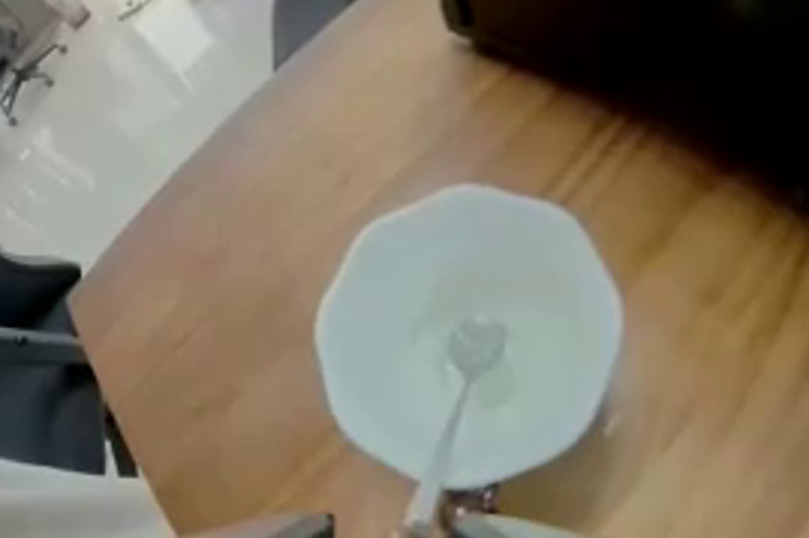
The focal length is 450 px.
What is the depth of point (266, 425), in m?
0.254
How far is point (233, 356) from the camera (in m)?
0.279
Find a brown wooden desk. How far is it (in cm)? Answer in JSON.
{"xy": [747, 428], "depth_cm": 17.4}
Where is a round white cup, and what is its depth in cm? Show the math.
Position in the image: (554, 344)
Edge pixels: (330, 402), (608, 273)
Size in the image = √((608 - 330)² + (402 - 273)²) = 306 px
Actual size ≈ 10.4 cm
Distance from the camera = focal length · actual size / size in the image = 450 · 10.4 / 306 = 15.3 cm
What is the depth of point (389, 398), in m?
0.156
